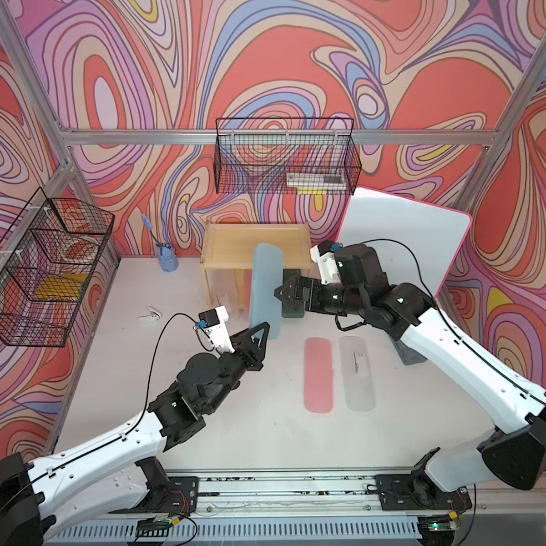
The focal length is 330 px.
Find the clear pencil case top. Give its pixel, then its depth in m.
(358, 381), 0.924 m
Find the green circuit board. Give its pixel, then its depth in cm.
(159, 525), 71.4 cm
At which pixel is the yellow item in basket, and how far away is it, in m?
(62, 288), 0.732 m
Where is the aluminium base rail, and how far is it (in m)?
(168, 507), 0.728 m
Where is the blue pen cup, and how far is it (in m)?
(168, 255), 1.130 m
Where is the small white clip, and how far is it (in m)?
(151, 319), 1.041 m
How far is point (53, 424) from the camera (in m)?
0.897
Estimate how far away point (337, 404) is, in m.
0.888
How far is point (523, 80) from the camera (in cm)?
81.0
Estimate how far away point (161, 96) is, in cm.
85.9
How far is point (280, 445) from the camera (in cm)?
82.6
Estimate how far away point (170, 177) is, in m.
1.030
